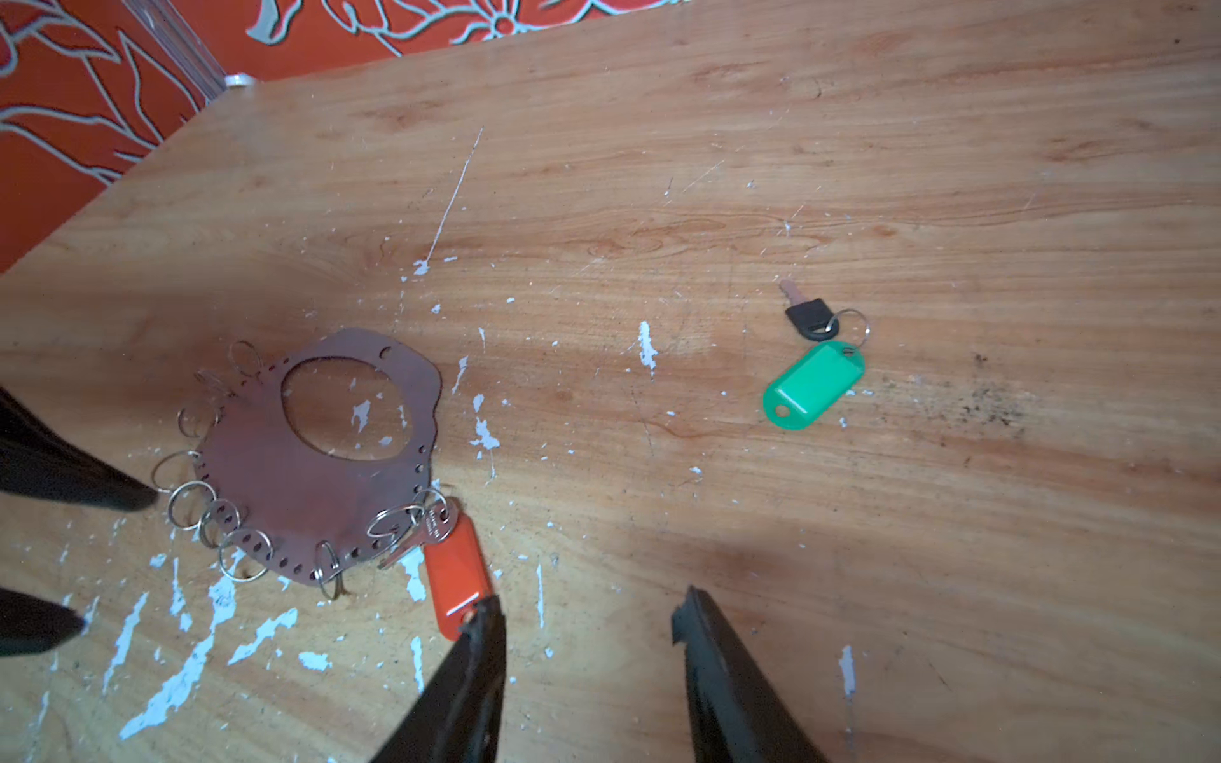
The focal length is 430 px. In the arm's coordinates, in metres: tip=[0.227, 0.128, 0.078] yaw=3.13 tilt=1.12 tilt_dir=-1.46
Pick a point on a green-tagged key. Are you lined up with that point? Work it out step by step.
Green-tagged key: at (814, 387)
Where the gripper would land, going straight down: (648, 650)
Gap right in the image ≈ 0.078 m
Gap up in the image ≈ 0.087 m
Image right, in the arm's axes = (cos(yaw), sin(yaw)) = (cos(3.13), sin(3.13)) = (-1.000, 0.012)
Image up, in the arm's axes = (-sin(yaw), cos(yaw)) = (-0.012, -1.000)
Move = gap right * image right + gap up * image up = 0.078 * (-1.000, 0.012) + 0.087 * (-0.012, -1.000) = (-0.079, -0.086) m
Goal = tip + move = (0.227, 0.128) + (-0.079, -0.086) = (0.148, 0.042) m
Length of the move = sqrt((-0.079)^2 + (-0.086)^2) = 0.117 m
Lined up (within 0.02 m)? 0.117 >= 0.02, so no
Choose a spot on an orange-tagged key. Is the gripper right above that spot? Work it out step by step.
Orange-tagged key: at (455, 570)
Where the gripper would land, going straight down: (648, 650)
Gap right in the image ≈ -0.076 m
Gap up in the image ≈ 0.027 m
Image right, in the arm's axes = (cos(yaw), sin(yaw)) = (cos(3.13), sin(3.13)) = (-1.000, 0.012)
Image up, in the arm's axes = (-sin(yaw), cos(yaw)) = (-0.012, -1.000)
Move = gap right * image right + gap up * image up = -0.076 * (-1.000, 0.012) + 0.027 * (-0.012, -1.000) = (0.076, -0.028) m
Goal = tip + move = (0.227, 0.128) + (0.076, -0.028) = (0.303, 0.100) m
Length of the move = sqrt(0.076^2 + (-0.028)^2) = 0.081 m
Lined up (within 0.02 m)? 0.081 >= 0.02, so no
